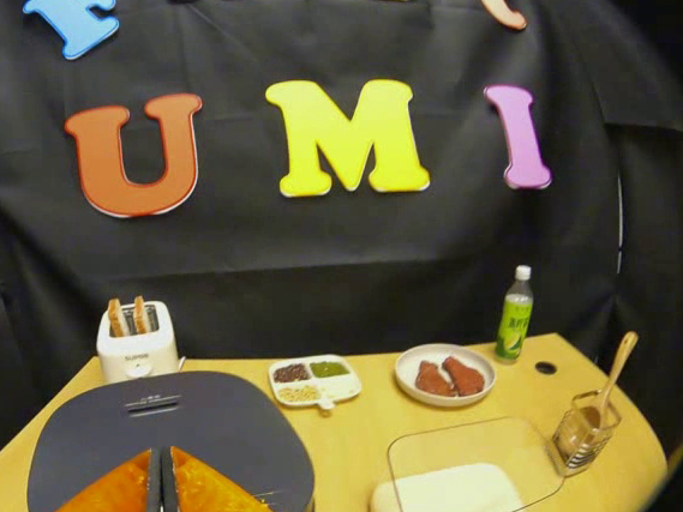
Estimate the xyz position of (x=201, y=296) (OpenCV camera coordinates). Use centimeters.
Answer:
(-31.9, 10.7, 82.4)

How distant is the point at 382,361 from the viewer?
79.6 centimetres

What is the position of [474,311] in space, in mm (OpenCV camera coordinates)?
(376, 153, 993)

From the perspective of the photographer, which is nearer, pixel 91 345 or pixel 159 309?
pixel 159 309

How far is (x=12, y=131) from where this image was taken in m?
0.607

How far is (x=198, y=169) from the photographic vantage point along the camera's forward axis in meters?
0.795

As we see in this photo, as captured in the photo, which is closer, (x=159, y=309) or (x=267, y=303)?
(x=159, y=309)

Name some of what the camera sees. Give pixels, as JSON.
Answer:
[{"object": "clear-lidded rice container", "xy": [448, 499]}, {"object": "chopstick holder", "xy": [582, 432]}, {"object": "rice cooker", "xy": [178, 427]}, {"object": "wooden spoon", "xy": [623, 355]}]

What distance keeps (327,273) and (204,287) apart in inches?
11.24

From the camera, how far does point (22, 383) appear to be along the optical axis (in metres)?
0.680

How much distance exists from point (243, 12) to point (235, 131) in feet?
1.219

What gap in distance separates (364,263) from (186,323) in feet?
1.469

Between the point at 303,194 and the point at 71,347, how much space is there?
73.0 centimetres

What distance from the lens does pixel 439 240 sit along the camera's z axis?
0.934 m

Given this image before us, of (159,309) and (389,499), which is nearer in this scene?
(389,499)

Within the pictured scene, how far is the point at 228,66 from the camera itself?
777 mm

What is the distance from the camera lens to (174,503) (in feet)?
0.268

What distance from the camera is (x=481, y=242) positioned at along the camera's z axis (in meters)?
0.960
